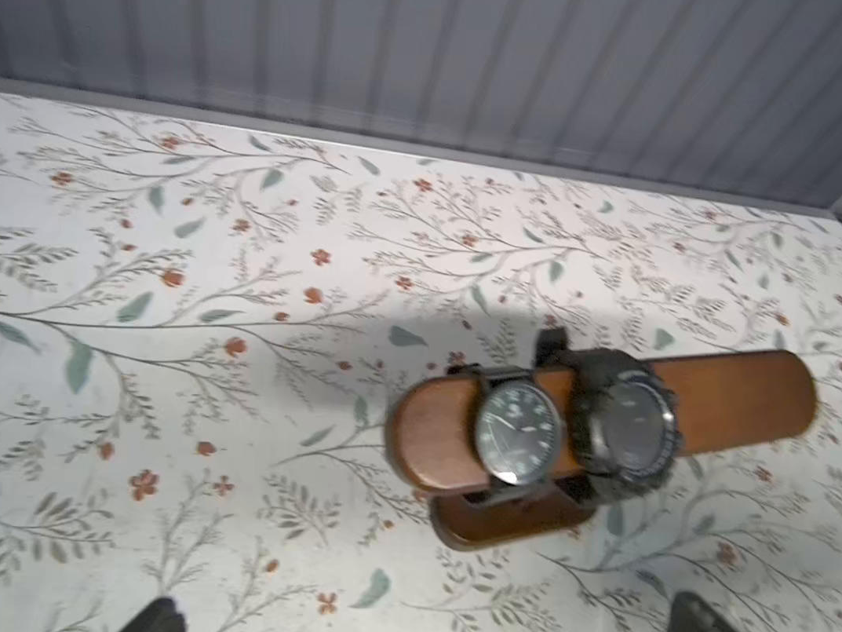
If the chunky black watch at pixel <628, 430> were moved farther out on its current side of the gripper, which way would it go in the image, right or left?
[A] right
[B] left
[A]
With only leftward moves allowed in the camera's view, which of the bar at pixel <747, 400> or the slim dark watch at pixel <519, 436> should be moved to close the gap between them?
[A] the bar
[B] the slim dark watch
[A]
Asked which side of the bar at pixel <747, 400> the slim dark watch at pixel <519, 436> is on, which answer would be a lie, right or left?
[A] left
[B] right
[B]
